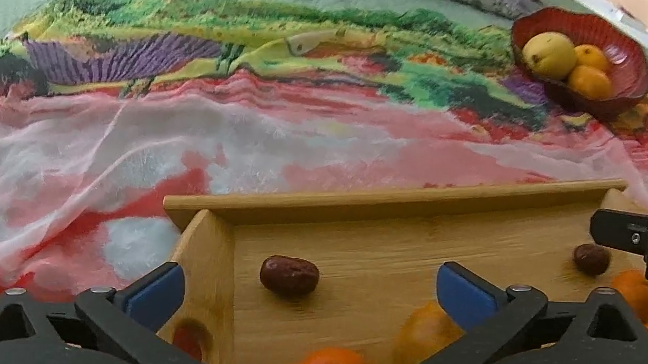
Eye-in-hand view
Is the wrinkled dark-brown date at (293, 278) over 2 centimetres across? Yep
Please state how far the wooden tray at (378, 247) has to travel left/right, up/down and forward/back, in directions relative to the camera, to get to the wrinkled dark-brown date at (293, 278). Left 4.9 centimetres, down 0.9 centimetres, back 3.6 centimetres
